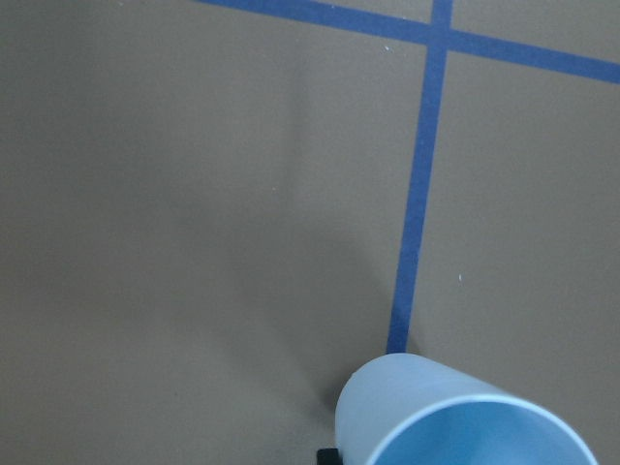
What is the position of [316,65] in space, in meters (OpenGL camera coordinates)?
(-0.016, 0.075, -0.212)

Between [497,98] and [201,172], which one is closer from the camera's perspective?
[201,172]

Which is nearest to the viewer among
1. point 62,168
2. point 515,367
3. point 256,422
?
point 62,168

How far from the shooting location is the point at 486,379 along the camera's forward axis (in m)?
0.238

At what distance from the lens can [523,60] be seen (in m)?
0.230

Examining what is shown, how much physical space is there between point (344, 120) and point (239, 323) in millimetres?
104

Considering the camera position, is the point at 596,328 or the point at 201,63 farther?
the point at 596,328

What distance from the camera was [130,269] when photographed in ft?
0.670

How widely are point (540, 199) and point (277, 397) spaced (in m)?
0.160

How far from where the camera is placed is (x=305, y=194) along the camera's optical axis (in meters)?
0.216

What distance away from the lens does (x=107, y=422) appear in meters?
0.206

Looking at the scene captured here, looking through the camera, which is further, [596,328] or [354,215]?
[596,328]

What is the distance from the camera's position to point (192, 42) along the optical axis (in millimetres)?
202

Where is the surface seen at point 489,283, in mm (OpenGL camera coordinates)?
(69, -25, -235)

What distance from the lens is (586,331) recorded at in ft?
0.808

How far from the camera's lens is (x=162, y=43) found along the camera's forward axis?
0.200 m

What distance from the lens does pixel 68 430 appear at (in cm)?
20.4

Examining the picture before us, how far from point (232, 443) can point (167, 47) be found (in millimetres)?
178

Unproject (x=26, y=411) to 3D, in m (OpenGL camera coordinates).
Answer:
(-0.139, -0.076, -0.200)

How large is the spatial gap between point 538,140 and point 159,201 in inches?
7.12

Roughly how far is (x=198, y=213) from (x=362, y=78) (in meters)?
0.096

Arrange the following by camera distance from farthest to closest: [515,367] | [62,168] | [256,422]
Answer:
[515,367] → [256,422] → [62,168]

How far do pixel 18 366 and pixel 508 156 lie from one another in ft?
0.785
